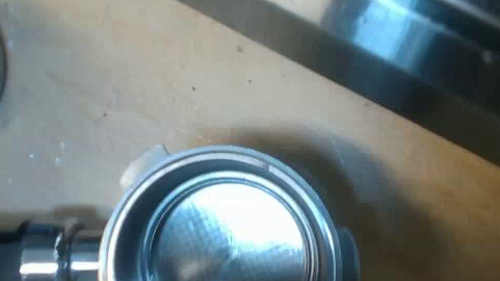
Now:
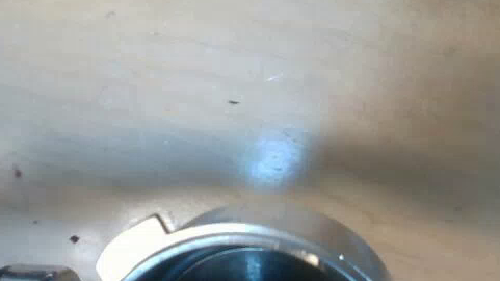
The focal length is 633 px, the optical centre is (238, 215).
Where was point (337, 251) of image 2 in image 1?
moved
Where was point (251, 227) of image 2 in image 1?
moved
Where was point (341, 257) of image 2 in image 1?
moved
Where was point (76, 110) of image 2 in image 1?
hidden
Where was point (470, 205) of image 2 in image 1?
out of view
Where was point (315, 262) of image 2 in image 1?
moved
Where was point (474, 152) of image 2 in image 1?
out of view
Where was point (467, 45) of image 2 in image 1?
out of view
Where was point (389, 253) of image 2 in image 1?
out of view
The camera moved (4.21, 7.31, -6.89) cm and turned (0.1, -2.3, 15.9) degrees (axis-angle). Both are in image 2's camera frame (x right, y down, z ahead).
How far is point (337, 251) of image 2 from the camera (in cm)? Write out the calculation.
Match in image 1: it moved, so can't triangulate
Depth ≈ 10.1 cm
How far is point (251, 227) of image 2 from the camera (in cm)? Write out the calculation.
Match in image 1: it moved, so can't triangulate
Depth ≈ 10.2 cm
